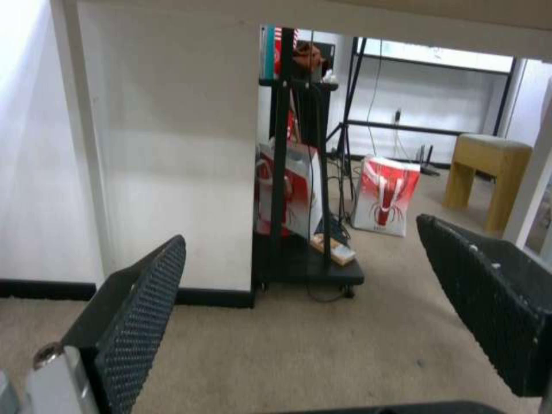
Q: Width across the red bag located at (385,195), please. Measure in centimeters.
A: Somewhere near 27.1 centimeters.
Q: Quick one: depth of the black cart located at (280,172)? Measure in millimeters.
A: Looks like 958 millimeters.
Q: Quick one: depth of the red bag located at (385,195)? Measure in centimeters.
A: It's roughly 145.5 centimeters from the lens.
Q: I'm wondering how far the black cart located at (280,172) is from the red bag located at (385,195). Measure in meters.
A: The distance is about 0.743 meters.
